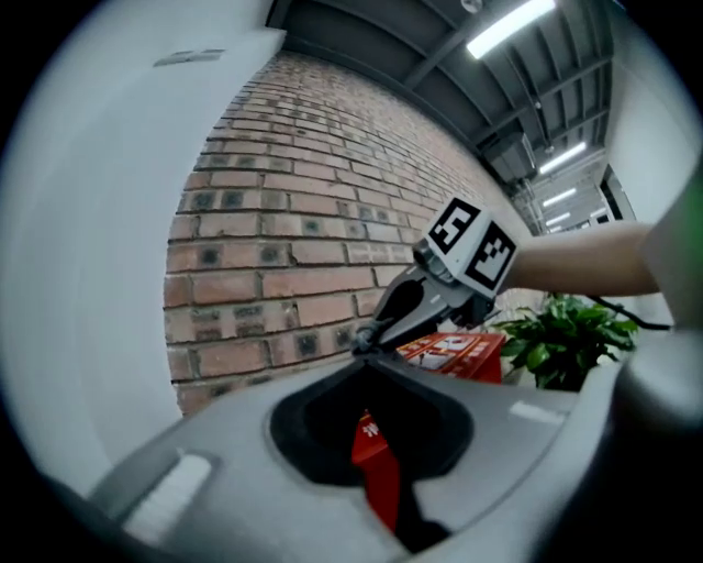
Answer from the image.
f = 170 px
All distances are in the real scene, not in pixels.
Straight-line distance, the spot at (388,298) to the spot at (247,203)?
33.1 cm
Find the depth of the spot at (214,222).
25.0 cm
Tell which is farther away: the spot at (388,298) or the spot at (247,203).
the spot at (247,203)
